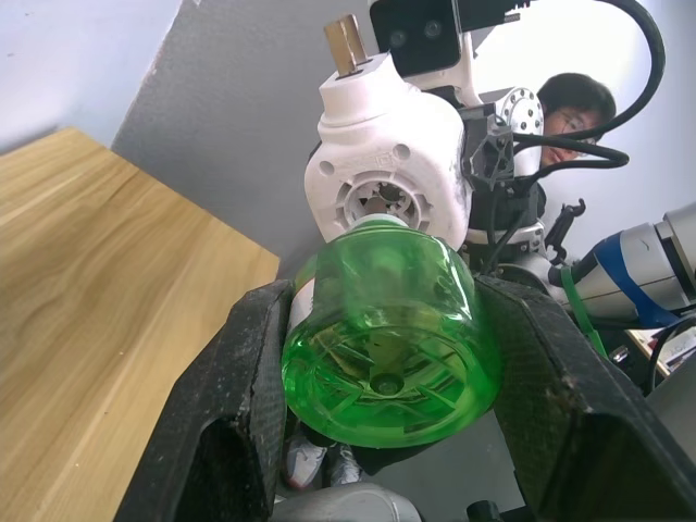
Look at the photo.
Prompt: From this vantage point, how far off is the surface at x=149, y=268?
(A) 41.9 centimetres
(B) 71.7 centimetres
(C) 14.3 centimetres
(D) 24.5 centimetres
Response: (A)

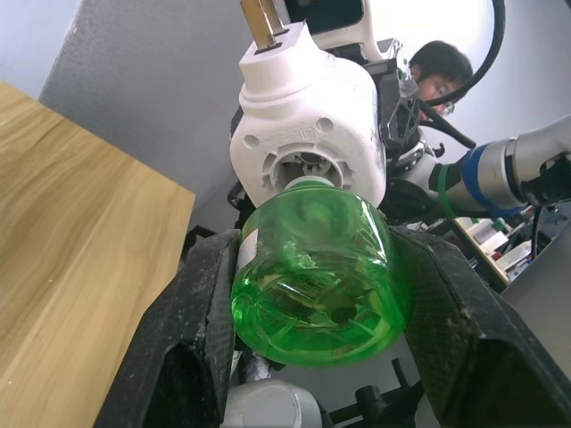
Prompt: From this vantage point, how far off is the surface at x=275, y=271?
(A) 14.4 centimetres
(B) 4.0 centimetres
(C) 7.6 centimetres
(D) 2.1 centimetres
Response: (C)

